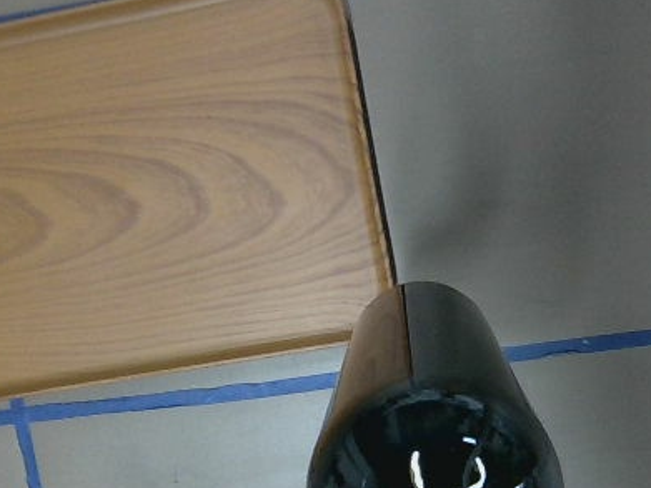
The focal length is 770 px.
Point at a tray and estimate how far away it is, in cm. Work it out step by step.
Location: (124, 189)
Opposite edges: (88, 7), (161, 368)
Size in the image = sqrt((161 - 88)^2 + (368 - 7)^2) = 368 px
Physical size: about 22.2 cm
Depth = focal length * physical size / size in the image = 770 * 22.2 / 368 = 46.5 cm
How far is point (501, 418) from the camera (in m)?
0.21
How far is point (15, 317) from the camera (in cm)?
49.1
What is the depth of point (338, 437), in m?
0.21
